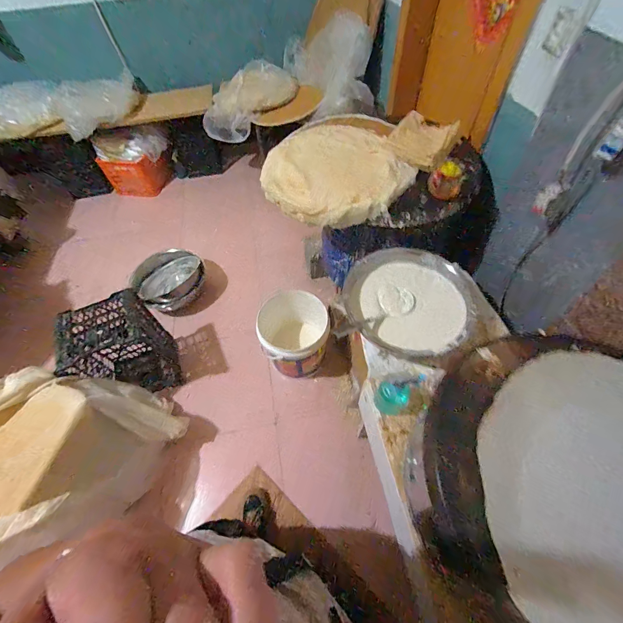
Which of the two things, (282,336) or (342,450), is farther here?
(282,336)

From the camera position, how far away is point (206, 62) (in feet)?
6.090

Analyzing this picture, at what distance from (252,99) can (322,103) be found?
1.521 ft

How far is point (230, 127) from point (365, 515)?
2.329 m

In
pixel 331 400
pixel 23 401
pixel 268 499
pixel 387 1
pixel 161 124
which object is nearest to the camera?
pixel 23 401

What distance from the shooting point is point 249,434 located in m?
1.419

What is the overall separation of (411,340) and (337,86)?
169.6 cm

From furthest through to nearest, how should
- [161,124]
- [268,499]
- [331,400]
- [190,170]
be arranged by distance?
1. [190,170]
2. [161,124]
3. [331,400]
4. [268,499]

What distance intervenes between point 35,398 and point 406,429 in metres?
1.179

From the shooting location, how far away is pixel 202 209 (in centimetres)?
260.5

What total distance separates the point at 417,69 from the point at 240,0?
101.3 centimetres

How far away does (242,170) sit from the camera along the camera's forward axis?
239.2 centimetres

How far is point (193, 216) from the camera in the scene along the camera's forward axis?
265.5 cm

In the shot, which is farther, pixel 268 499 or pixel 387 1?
pixel 387 1

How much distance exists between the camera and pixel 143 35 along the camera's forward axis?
67.79 inches

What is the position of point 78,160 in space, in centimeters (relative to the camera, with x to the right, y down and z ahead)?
(-159.1, -103.0, 212.6)

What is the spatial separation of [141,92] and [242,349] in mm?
1831

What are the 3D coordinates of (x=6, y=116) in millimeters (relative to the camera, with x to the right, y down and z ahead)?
(-1608, -1030, 1639)

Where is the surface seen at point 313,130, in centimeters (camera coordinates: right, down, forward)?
(0.7, -71.2, 122.1)

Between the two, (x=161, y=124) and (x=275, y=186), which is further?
(x=161, y=124)

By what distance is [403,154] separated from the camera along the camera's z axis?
3.440 ft

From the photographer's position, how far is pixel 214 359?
1.633m

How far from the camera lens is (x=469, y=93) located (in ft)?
5.160
